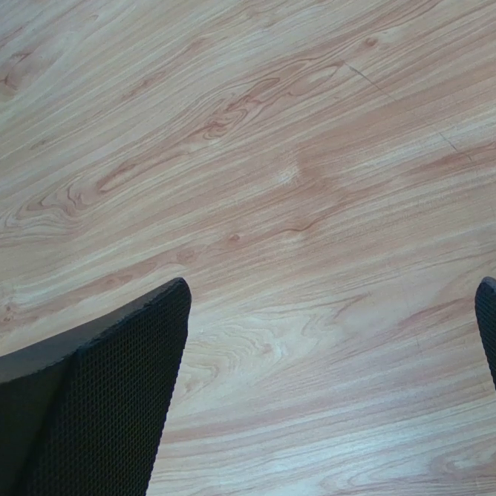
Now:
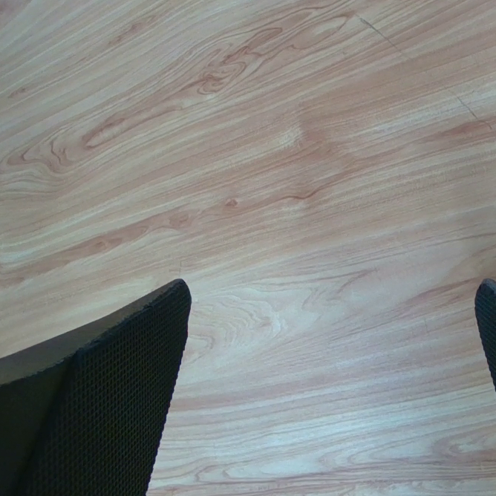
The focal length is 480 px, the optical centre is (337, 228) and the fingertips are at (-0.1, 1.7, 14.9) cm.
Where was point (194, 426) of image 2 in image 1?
[198, 455]
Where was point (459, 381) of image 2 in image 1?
[452, 398]
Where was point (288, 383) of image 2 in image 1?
[289, 408]
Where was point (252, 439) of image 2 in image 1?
[255, 466]
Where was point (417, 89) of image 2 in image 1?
[403, 127]
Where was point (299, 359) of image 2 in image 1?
[299, 384]
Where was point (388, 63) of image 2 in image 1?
[376, 105]
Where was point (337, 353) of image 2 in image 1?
[335, 376]
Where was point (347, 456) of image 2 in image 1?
[347, 478]
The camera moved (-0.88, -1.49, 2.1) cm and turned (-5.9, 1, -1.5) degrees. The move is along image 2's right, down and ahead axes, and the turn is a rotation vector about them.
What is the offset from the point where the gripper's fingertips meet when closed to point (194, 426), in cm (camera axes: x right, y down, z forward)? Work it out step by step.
In image 1: (198, 455)
Lens distortion: small
With the camera's turn undone = (198, 455) rotated by (5.9, -1, 1.5) degrees = (190, 395)
Parallax in y = 395 - 426 = -31 px
Pixels from centre = 395 - 228 = 167 px
Depth = (focal length × move down - pixels from centre × move ahead) / parallax = (480 × (-1.49) - 167 × 2.1) / (-31) = (-715.2 - 350.7) / (-31) = -1065.9 / (-31) = 34.4 cm
Right of the camera = (x - centre x) × depth / focal length = (194 - 337) × 34.4 / 480 = -10.2 cm
Down from the camera = (y - centre y) × depth / focal length = (426 - 228) × 34.4 / 480 = 14.2 cm
Offset = (right, down, depth) - fingertips = (-10.2, 14.2, 34.4) - (-0.1, 1.7, 14.9) = (-10.1, 12.5, 19.5) cm
Is that point where the fingertips would close? no
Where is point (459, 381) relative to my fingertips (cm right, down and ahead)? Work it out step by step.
In image 1: (452, 398)
Lens distortion: small
With the camera's turn undone = (452, 398) rotated by (5.9, -1, 1.5) degrees = (436, 346)
Parallax in y = 346 - 381 = -35 px
Pixels from centre = 346 - 228 = 118 px
Depth = (focal length × move down - pixels from centre × move ahead) / parallax = (480 × (-1.49) - 118 × 2.1) / (-35) = (-715.2 - 247.8) / (-35) = -963 / (-35) = 27.5 cm
Right of the camera = (x - centre x) × depth / focal length = (459 - 337) × 27.5 / 480 = 7.0 cm
Down from the camera = (y - centre y) × depth / focal length = (381 - 228) × 27.5 / 480 = 8.8 cm
Offset = (right, down, depth) - fingertips = (7.0, 8.8, 27.5) - (-0.1, 1.7, 14.9) = (7.1, 7.1, 12.6) cm
Is that point where the fingertips would close? no
